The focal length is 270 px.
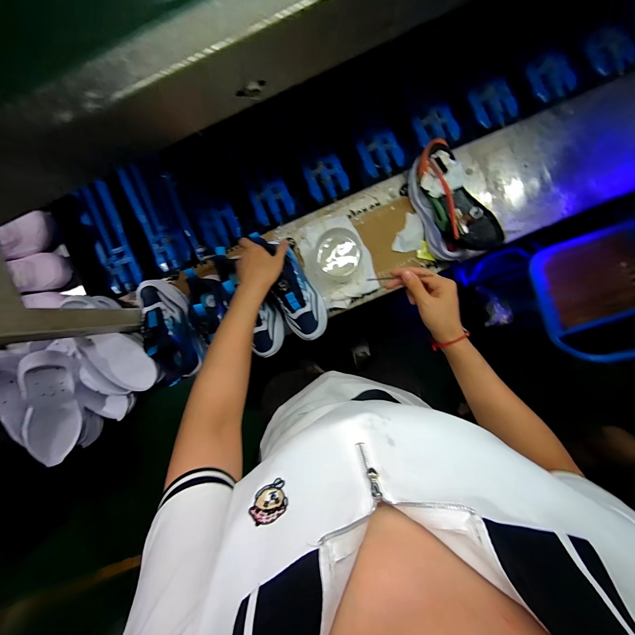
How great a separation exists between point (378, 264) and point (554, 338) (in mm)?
668

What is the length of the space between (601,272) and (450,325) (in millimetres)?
1024

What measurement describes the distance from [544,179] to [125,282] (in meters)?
1.03

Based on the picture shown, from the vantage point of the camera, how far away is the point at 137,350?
0.61 m

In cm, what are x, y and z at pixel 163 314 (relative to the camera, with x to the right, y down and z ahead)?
(-32.0, -0.7, 56.1)

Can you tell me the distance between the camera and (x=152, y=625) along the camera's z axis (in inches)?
6.54

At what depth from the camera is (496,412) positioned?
0.36 m

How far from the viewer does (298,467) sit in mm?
227

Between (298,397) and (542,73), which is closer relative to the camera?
(298,397)

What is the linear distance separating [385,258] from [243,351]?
0.40 m

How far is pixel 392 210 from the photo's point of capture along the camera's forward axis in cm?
60.4

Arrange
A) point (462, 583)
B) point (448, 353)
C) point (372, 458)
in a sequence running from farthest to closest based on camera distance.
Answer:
point (448, 353), point (372, 458), point (462, 583)

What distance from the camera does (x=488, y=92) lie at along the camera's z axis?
639 mm

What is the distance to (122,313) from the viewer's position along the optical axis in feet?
1.88

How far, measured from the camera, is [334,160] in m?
0.65

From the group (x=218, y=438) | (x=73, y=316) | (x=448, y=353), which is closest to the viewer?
(x=218, y=438)

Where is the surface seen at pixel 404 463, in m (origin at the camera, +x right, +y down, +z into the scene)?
(0.072, 0.120, 0.221)

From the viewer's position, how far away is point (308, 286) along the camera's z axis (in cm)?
56.1

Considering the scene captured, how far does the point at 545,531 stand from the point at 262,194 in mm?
701

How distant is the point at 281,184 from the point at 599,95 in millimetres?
770

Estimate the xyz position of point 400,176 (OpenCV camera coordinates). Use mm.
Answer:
(191, -326, 622)

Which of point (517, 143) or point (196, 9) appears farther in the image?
point (517, 143)

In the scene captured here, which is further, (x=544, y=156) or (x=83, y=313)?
(x=544, y=156)
